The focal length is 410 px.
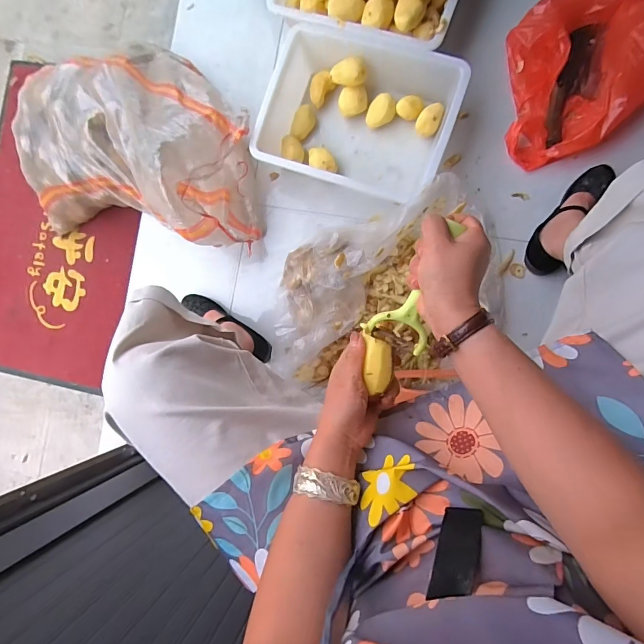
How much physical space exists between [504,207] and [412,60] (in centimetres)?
32.4

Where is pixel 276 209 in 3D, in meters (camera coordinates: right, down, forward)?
(-0.101, -0.251, 0.901)

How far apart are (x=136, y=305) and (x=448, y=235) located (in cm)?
42.4

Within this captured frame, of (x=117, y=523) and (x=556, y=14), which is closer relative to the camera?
(x=117, y=523)

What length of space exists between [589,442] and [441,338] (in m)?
0.129

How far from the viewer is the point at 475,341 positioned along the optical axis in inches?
13.37

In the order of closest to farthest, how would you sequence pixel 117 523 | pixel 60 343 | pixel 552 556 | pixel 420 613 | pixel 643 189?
pixel 420 613 → pixel 552 556 → pixel 643 189 → pixel 117 523 → pixel 60 343

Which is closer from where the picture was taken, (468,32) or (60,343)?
(468,32)

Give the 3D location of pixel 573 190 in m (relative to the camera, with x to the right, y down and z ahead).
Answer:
(0.466, -0.243, 0.752)

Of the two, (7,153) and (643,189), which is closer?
(643,189)

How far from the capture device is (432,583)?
313 mm

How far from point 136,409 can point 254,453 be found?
130 mm

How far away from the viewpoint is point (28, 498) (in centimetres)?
61.9

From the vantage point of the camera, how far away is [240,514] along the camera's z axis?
407 mm

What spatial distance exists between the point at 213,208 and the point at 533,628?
82.0cm

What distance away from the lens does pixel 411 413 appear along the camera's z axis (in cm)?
47.2

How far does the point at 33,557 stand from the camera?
0.508 m

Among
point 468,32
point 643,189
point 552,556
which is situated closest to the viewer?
point 552,556

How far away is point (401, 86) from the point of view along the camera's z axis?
0.784m

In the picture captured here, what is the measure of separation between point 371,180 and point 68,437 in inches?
38.88

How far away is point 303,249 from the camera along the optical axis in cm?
77.0

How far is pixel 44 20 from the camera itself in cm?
105.1

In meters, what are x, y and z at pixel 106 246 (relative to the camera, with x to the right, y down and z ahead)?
(-0.556, -0.194, 1.044)
